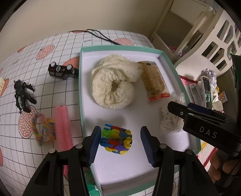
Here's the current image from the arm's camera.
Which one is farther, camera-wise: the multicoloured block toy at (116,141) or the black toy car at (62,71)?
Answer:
The black toy car.
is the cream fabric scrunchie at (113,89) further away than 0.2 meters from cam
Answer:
No.
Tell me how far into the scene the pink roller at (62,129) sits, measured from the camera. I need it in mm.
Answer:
113 millimeters.
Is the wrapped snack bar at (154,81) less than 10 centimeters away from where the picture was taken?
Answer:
No.
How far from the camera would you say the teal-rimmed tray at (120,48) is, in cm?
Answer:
21.6 centimeters.
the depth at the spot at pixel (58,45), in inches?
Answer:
8.6 inches.
